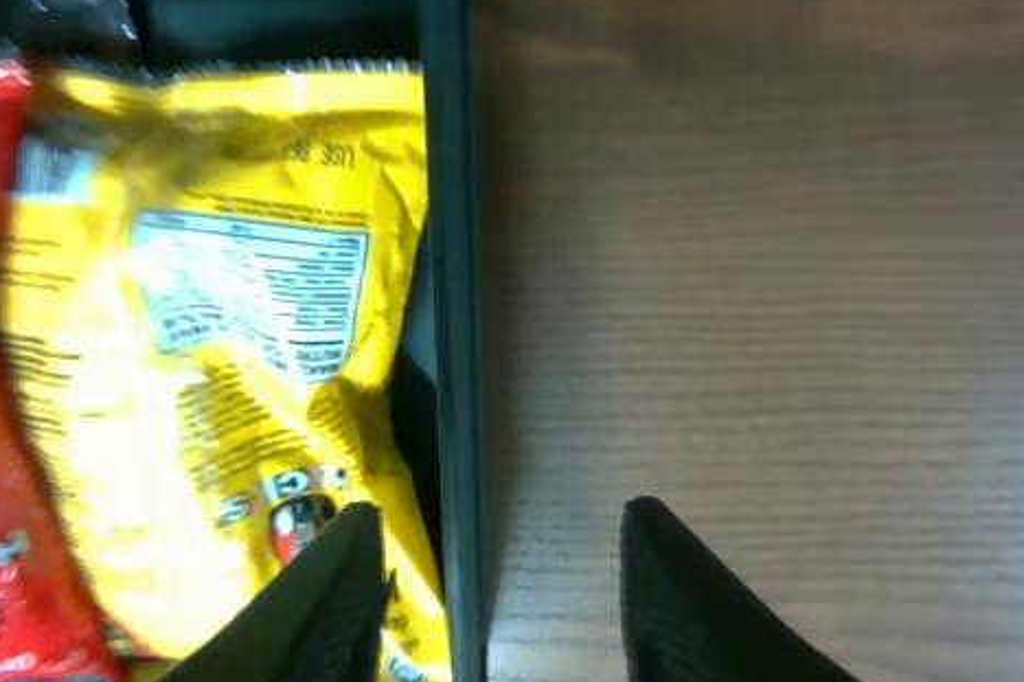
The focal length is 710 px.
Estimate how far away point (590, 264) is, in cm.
17.6
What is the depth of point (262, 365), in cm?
13.7
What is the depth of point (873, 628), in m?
0.205
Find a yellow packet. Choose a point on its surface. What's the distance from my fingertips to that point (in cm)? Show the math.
Where the fingertips would meet: at (492, 554), depth ≈ 9.5 cm
Yellow packet: at (205, 273), depth ≈ 12.9 cm
Ahead = object depth − fingertip depth = 12.9 − 9.5 = 3.4 cm
Right of the fingertips ≈ -5.2 cm
Down from the fingertips ≈ -3.8 cm
Straight-line distance = √(ahead² + right² + down²) = √(3.4² + (-5.2)² + (-3.8)²) = 7.3 cm
